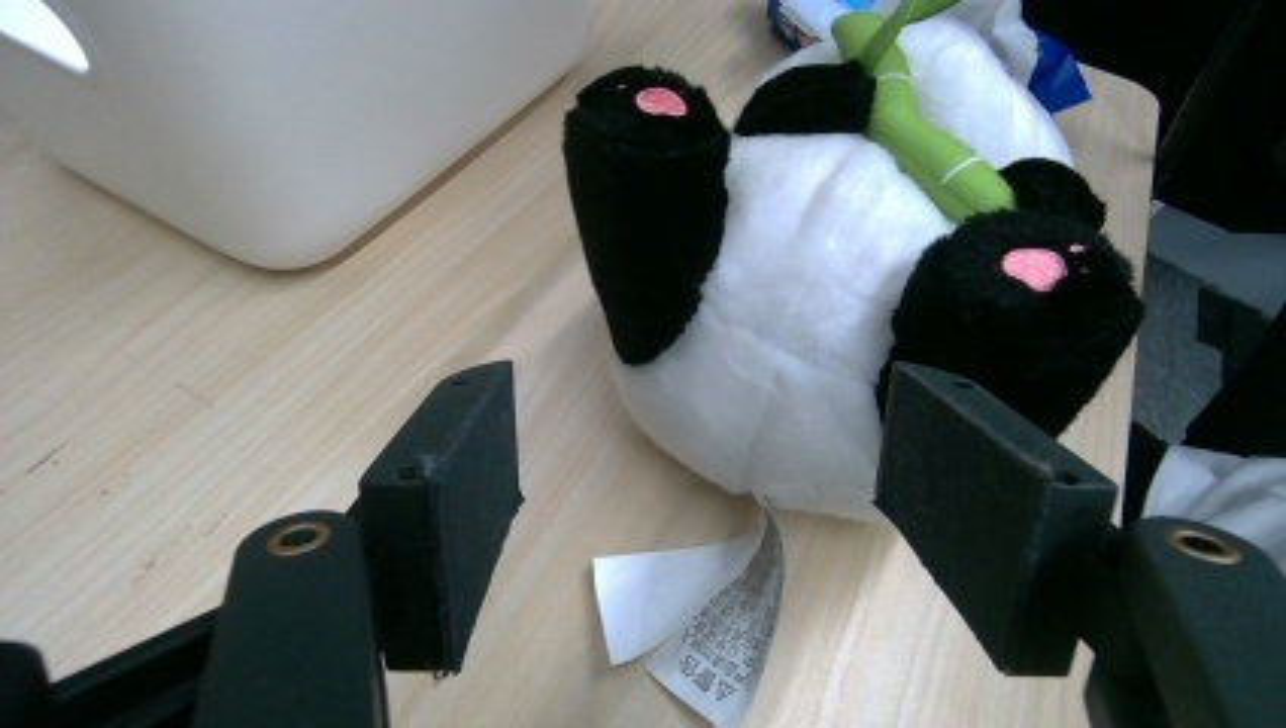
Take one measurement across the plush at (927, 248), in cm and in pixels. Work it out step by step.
Actual size ≈ 14.3 cm
Opposite edges: (608, 327), (1103, 206)
Size in the image = √((1103 − 608)² + (327 − 206)²) = 510 px
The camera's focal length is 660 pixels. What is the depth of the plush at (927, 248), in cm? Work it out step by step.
Depth = focal length × actual size ÷ size in the image = 660 × 14.3 ÷ 510 = 18.5 cm
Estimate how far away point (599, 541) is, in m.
0.224
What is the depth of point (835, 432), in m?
0.181
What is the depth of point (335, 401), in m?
0.246
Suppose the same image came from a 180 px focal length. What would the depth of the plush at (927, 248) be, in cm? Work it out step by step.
Depth = focal length × actual size ÷ size in the image = 180 × 14.3 ÷ 510 = 5.0 cm
